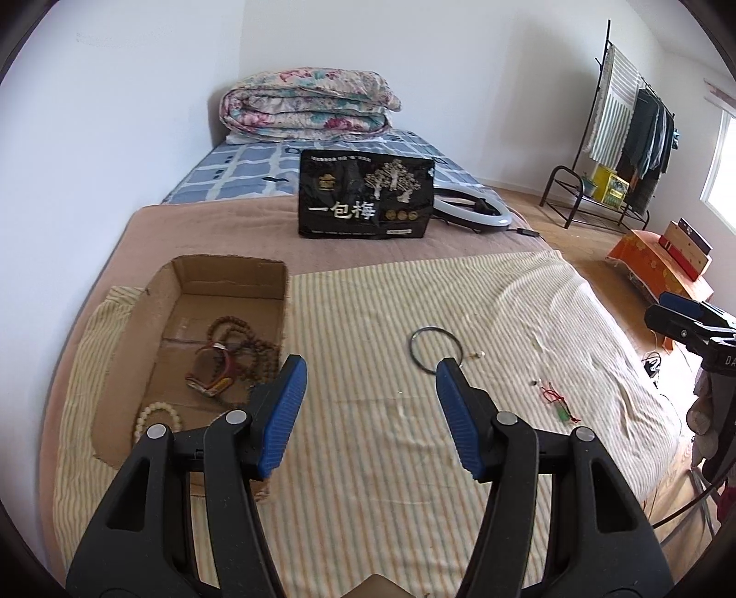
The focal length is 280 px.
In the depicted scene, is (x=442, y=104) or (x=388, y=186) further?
(x=442, y=104)

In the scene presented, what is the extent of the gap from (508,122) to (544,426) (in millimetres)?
2031

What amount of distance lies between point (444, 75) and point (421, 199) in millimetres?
1460

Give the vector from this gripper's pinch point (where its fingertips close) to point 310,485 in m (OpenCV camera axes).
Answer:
(-0.051, 0.138, 0.075)

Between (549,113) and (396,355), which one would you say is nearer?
(396,355)

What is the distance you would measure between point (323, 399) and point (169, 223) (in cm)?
47.5

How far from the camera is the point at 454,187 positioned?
725mm

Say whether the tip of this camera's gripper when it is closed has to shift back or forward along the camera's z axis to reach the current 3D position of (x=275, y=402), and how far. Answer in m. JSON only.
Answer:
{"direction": "back", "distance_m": 0.049}

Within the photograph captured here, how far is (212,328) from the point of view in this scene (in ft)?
0.97

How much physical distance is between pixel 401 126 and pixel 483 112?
1.946 ft

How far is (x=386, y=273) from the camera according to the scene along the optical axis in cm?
43.2

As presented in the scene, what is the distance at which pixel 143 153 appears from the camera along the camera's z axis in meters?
0.45

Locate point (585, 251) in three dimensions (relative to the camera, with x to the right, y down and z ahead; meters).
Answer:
(1.393, -0.252, 1.429)

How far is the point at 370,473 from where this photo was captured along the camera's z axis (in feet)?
0.72

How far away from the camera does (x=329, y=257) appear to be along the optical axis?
44.6cm

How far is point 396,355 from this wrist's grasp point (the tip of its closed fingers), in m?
0.20

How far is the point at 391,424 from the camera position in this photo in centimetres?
26.0

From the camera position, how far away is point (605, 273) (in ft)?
4.20

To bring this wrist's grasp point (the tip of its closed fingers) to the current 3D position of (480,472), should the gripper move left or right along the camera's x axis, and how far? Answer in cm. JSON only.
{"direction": "right", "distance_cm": 2.9}

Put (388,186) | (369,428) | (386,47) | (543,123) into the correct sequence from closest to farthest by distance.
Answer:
(369,428) < (388,186) < (386,47) < (543,123)

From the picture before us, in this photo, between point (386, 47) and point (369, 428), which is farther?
point (386, 47)

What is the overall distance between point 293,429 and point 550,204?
2405 mm

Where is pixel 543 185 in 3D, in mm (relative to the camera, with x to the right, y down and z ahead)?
(1492, -898, 1979)

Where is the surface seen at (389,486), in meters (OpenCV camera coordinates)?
(0.019, 0.177, 0.213)

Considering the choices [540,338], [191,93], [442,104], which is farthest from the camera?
[442,104]

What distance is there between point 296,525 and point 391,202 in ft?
1.56

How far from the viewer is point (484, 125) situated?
1.58 metres
